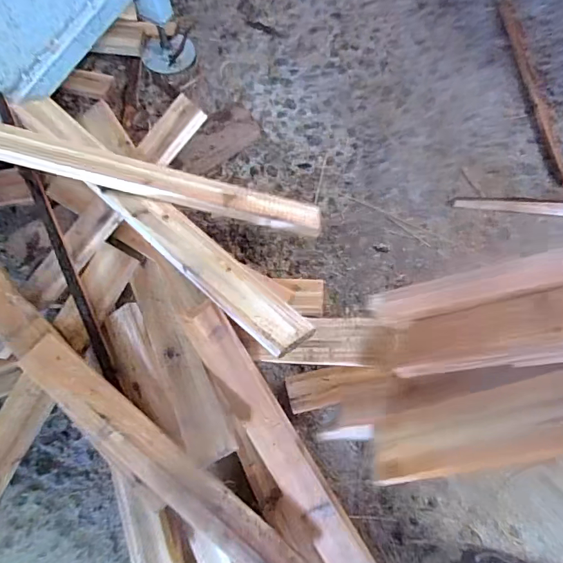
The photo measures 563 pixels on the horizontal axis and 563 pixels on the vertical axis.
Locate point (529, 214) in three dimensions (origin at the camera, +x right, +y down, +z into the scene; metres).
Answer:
(0.486, -0.130, 0.811)

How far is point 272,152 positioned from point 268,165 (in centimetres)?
3.1

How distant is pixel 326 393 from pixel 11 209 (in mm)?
664

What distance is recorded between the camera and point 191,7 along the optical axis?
1.028 meters

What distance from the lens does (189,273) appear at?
57.1 centimetres

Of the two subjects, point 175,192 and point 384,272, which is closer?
point 175,192

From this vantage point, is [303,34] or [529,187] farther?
[303,34]

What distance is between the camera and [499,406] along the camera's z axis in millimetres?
337

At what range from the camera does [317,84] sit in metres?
0.960

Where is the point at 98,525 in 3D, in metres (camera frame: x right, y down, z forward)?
(-0.276, 0.373, 0.651)

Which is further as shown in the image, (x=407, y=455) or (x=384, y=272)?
(x=384, y=272)

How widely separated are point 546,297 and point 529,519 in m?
0.494

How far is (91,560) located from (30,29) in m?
0.794

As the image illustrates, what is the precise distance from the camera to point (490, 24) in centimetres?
102.0

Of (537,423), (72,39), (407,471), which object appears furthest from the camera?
(72,39)

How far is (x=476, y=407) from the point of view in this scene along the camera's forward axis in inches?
13.84

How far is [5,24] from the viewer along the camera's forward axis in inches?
26.86

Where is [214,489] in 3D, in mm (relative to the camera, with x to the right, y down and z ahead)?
(-90, 286, 574)

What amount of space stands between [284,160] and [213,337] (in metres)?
0.439

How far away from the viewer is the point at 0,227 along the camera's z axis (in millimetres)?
838

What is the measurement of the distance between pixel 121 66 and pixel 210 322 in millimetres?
639

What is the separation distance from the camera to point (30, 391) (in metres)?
0.668

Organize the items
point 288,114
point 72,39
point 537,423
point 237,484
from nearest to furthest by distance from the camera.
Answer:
1. point 537,423
2. point 237,484
3. point 72,39
4. point 288,114
